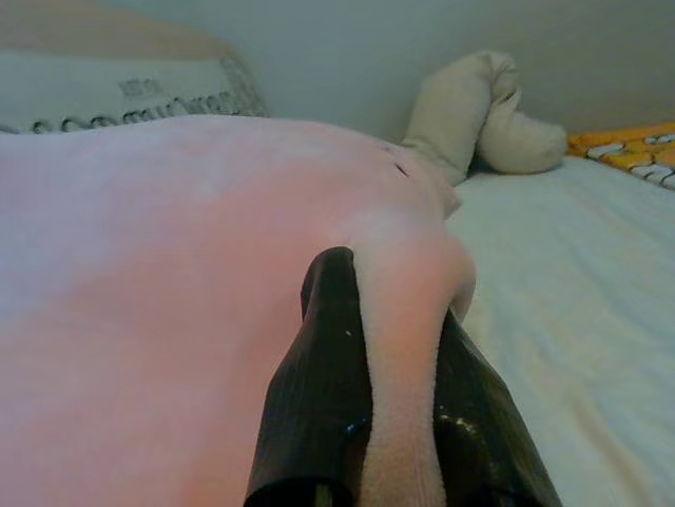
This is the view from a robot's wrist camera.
The beige soft toy seen at (474, 110) is at a depth of 104 centimeters.
Depth comparison of pixel (305, 199) and pixel (75, 126): the farther is pixel (75, 126).
From the camera's viewpoint, the farther of pixel (538, 144) and pixel (528, 280) is pixel (538, 144).
Pixel (420, 314) sits 7 centimeters from the camera.
Between pixel (536, 409) and pixel (35, 101), the one that lies farther from the camera is pixel (35, 101).
